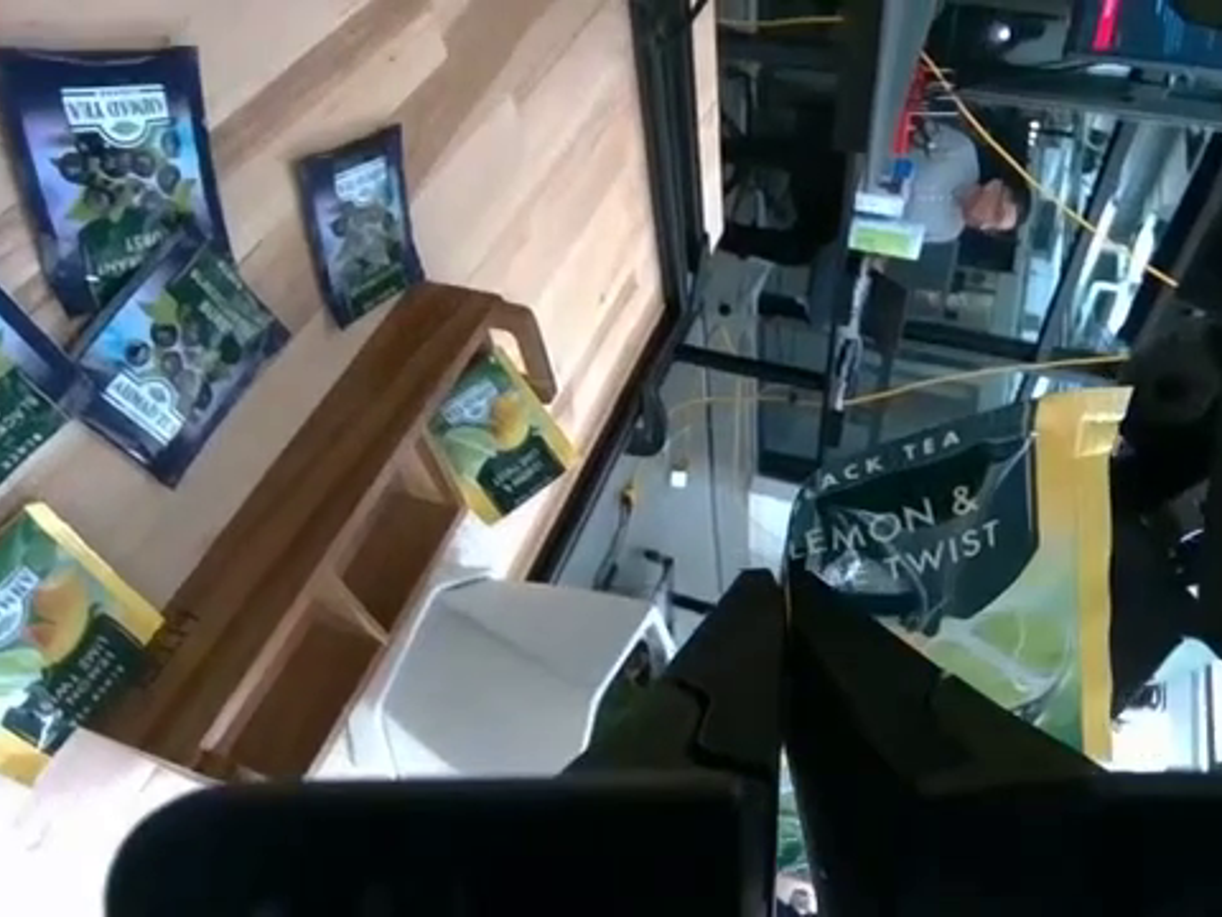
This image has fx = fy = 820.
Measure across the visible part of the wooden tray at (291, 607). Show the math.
Physical size ≈ 23.7 cm
Edges: (185, 765), (496, 299)
Apparent size = sqrt((496 - 185)^2 + (765 - 299)^2) = 560 px
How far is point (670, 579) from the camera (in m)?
4.33
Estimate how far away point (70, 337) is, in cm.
25.3
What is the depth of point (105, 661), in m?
0.29
